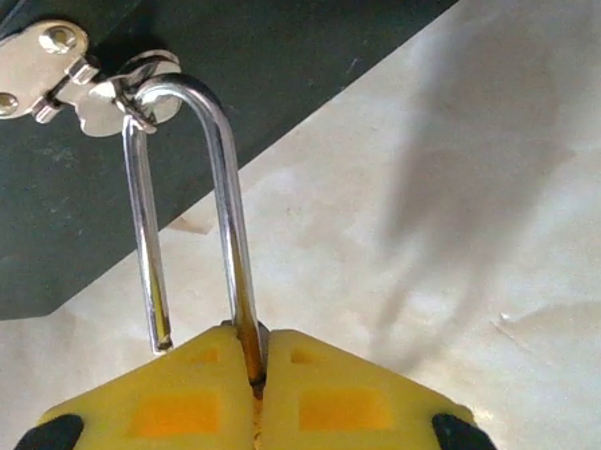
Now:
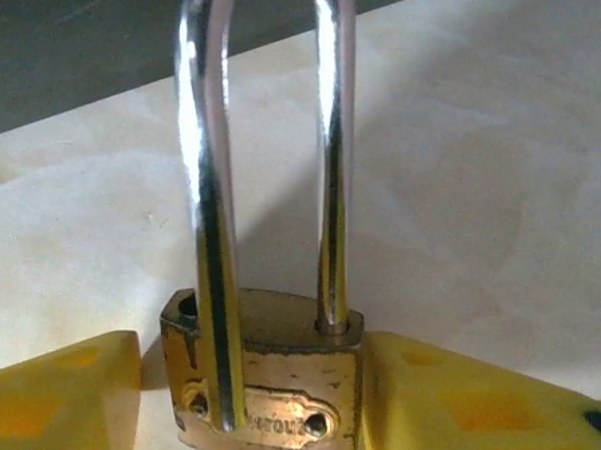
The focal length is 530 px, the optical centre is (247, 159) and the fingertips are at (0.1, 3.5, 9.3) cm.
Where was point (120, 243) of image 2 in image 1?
[280, 237]
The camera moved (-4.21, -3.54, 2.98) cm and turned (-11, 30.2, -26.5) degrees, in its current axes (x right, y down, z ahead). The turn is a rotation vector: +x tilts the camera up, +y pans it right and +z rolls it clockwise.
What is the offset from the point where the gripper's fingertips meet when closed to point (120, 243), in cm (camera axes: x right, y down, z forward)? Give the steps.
In image 1: (280, 237)
Lens distortion: small
Without the rotation = (280, 237) rotated by (11, -30.2, 26.5) degrees = (-27, 76)
Disparity in y = 76 - 243 = -167 px
Pixels from centre = 76 - 159 = -83 px
Depth = (focal length * move down - pixels from centre * move ahead) / disparity = (530 * (-3.54) - (-83) * 2.98) / (-167) = (-1876.2 - (-247.34)) / (-167) = -1628.86 / (-167) = 9.8 cm
Right of the camera = (x - centre x) * depth / focal length = (120 - 247) * 9.8 / 530 = -2.3 cm
Down from the camera = (y - centre y) * depth / focal length = (243 - 159) * 9.8 / 530 = 1.6 cm
Offset = (right, down, depth) - fingertips = (-2.3, 1.6, 9.8) - (0.1, 3.5, 9.3) = (-2.4, -1.9, 0.5) cm
Is that point where the fingertips would close? maybe
